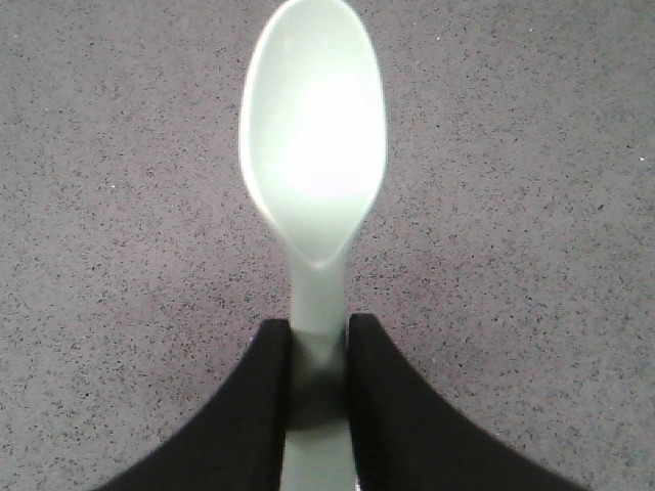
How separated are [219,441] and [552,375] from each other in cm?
37.1

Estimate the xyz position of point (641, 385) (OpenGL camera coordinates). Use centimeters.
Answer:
(23.9, -11.9, -37.7)

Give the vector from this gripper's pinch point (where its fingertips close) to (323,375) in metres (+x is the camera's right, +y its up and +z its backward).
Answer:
(0.001, -0.002, 0.013)

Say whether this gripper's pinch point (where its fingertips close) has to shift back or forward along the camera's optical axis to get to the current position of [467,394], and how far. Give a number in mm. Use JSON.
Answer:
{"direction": "forward", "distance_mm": 254}

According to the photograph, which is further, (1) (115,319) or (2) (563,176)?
(2) (563,176)

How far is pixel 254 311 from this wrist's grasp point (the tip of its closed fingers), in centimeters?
28.3

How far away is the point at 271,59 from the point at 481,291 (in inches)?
13.56

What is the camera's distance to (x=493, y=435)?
1.197 ft

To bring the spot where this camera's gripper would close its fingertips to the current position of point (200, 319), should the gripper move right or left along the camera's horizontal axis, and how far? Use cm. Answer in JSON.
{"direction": "left", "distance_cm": 9.1}

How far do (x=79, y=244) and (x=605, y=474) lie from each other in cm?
43.0

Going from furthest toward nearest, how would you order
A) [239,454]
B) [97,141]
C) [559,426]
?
1. [97,141]
2. [559,426]
3. [239,454]

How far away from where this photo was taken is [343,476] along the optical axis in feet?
0.376

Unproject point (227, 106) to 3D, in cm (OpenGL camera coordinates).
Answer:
(-8.2, 10.8, -46.7)

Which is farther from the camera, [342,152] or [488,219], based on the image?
[488,219]

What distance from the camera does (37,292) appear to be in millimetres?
403

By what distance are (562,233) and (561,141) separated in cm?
8.9

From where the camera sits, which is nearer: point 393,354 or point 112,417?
point 393,354

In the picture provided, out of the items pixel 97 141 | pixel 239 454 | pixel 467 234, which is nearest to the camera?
pixel 239 454

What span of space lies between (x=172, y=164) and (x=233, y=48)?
0.135 meters

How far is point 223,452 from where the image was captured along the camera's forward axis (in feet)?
0.220

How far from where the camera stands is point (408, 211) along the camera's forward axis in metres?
0.429

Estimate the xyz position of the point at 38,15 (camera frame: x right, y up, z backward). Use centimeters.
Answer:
(-27.7, 20.7, -50.6)

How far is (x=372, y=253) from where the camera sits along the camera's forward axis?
0.415m

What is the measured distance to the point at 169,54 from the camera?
0.489 m

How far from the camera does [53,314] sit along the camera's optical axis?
0.396m

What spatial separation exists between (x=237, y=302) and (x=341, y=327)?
30.0cm

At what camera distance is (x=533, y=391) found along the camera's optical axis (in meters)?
0.376
